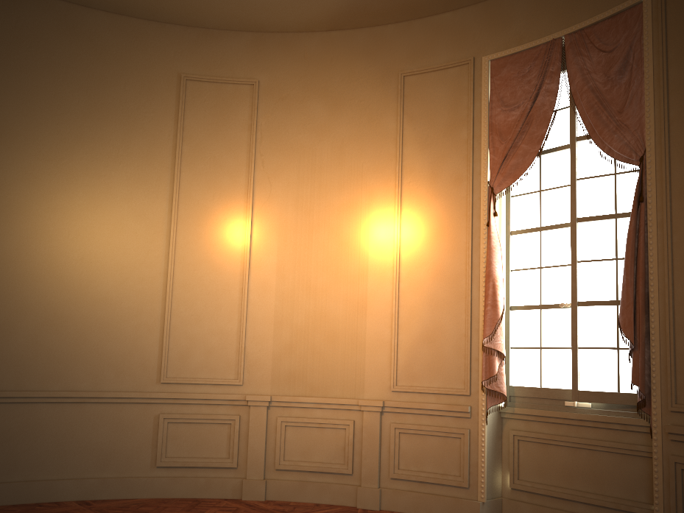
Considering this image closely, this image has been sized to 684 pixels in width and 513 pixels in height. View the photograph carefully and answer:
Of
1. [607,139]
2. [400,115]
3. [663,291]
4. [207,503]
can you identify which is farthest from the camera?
[400,115]

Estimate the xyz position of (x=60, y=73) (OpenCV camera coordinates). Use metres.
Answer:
(-2.43, -1.58, 5.80)

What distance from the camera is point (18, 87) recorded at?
5620mm

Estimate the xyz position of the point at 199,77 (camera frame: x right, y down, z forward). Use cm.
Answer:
(-131, -165, 615)

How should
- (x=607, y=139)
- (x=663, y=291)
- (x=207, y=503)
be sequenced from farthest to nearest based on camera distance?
(x=207, y=503)
(x=607, y=139)
(x=663, y=291)

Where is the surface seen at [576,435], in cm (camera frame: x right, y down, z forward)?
(171, 131, 468)

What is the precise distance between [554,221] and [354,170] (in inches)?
72.0

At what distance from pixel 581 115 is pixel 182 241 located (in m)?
3.51

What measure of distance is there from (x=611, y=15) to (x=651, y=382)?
8.53 feet

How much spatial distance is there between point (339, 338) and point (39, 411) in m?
2.53

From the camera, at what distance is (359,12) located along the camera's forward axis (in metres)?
5.84

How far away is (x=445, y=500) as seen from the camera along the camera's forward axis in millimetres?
5054

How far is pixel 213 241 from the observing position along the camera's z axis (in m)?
5.95

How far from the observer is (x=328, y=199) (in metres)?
5.93

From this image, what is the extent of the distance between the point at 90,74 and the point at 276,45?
1.68 m

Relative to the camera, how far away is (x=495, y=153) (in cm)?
528

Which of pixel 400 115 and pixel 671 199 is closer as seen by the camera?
pixel 671 199

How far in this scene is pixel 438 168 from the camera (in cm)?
557

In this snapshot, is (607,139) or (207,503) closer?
(607,139)

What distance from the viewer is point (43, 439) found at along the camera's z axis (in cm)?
537

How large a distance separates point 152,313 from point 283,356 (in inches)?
47.6

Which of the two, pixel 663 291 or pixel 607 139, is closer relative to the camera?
pixel 663 291

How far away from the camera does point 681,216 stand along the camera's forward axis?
400 centimetres
